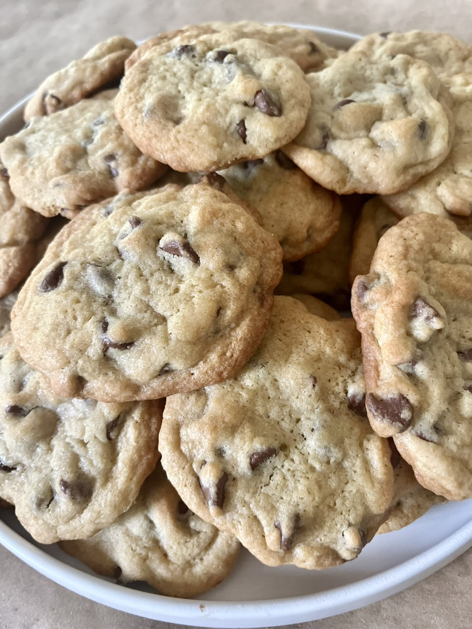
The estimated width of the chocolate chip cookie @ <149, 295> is 0.08 metres.
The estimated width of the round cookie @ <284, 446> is 0.07 metres.
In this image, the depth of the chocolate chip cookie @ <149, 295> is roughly 0.18 metres.
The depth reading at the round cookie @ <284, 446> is 0.17 metres.
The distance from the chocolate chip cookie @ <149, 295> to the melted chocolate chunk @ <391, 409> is 0.07 metres.
